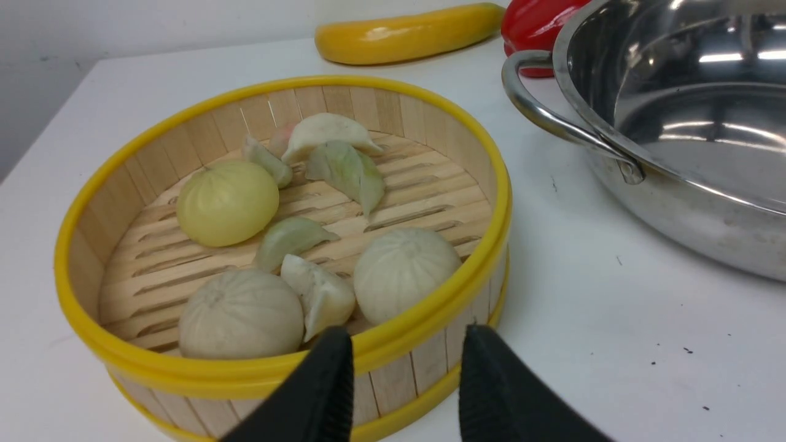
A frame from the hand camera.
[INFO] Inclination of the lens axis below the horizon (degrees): 42
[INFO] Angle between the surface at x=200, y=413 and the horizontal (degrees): 90
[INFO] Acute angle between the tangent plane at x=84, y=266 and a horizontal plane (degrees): 86
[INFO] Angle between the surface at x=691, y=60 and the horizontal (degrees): 60
